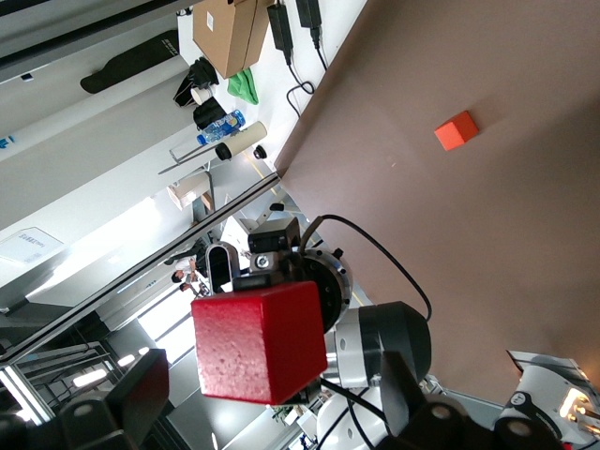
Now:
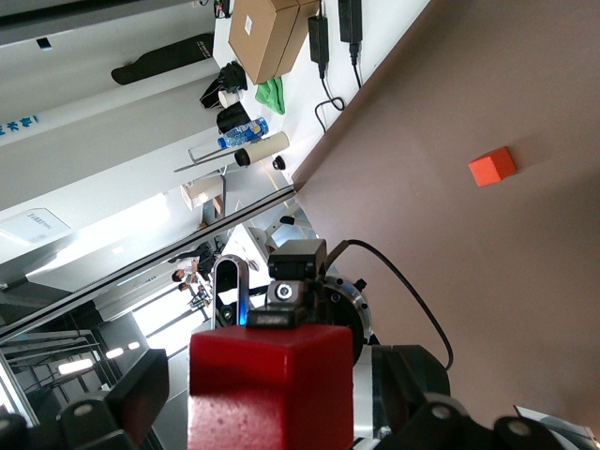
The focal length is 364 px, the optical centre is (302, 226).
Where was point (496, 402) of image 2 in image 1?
[489, 350]
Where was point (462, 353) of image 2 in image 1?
[450, 310]
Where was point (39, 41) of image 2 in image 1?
[23, 77]
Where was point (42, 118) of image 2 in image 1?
[18, 138]
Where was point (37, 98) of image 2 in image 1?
[9, 118]
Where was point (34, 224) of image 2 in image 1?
[27, 244]
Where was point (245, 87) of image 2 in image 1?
[216, 82]
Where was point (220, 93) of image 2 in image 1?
[193, 90]
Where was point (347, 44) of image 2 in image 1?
[308, 29]
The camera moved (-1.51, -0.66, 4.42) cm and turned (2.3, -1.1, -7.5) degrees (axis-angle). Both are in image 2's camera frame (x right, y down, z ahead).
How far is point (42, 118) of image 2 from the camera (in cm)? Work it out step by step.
Match in image 1: (18, 138)
Lens distortion: small
Corrected for the turn = (18, 138) rotated by (-2.3, 1.1, 7.5) degrees = (45, 120)
Disparity in x = 45 - 42 = 3 px, too small to triangulate
Estimated depth ≈ 239.5 cm
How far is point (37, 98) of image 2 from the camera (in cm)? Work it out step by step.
Match in image 1: (9, 118)
Lens distortion: small
Corrected for the turn = (9, 118) rotated by (-2.3, 1.1, 7.5) degrees = (39, 99)
Disparity in x = 39 - 37 = 2 px, too small to triangulate
Estimated depth ≈ 235.0 cm
